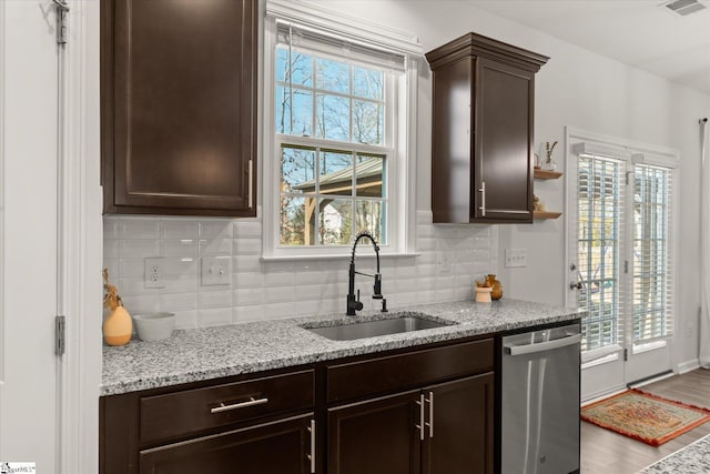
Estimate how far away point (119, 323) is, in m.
1.854
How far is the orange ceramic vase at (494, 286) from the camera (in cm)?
309.0
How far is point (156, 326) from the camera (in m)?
1.951
